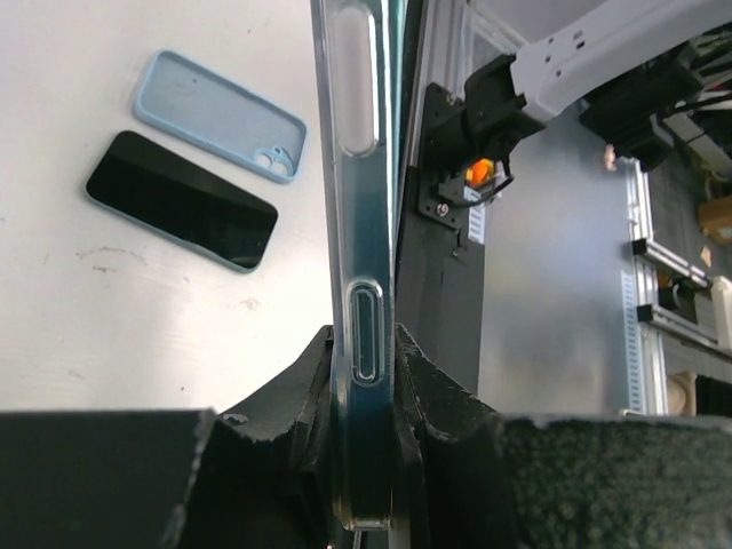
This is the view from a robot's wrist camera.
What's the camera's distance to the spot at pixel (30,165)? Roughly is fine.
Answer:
13 inches or so.
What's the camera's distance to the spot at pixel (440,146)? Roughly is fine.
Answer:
21 inches or so.
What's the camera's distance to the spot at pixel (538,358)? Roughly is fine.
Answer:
23 inches or so.
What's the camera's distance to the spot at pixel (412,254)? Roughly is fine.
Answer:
20 inches or so.
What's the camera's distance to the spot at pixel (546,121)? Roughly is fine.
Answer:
17 inches or so.
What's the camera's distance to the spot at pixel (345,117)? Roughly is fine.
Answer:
3 inches or so.
